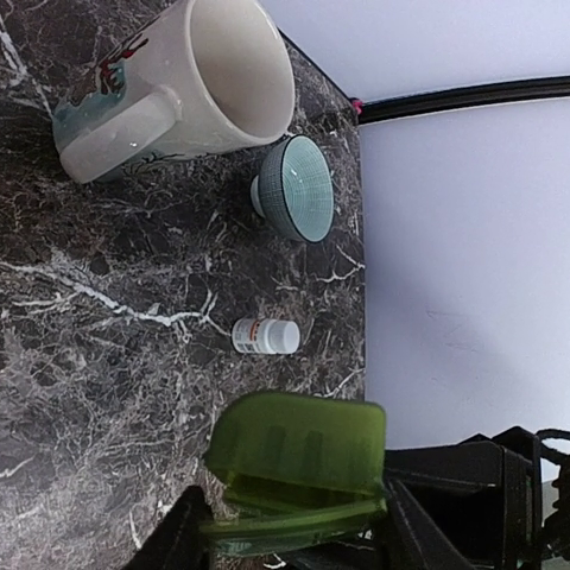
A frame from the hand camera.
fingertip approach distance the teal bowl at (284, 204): 30.0 cm.
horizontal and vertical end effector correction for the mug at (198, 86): Left: 4.0 cm, up: 10.1 cm.
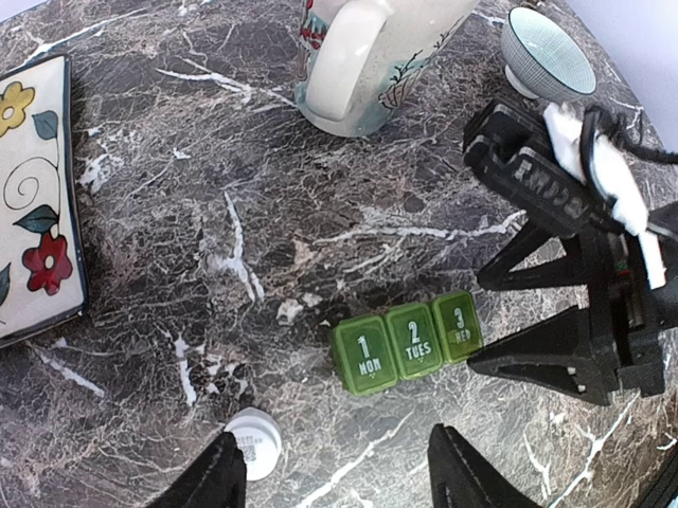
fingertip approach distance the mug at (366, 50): 8.0 cm.
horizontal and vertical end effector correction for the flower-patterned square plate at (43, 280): Left: 17.2 cm, up: 0.5 cm.
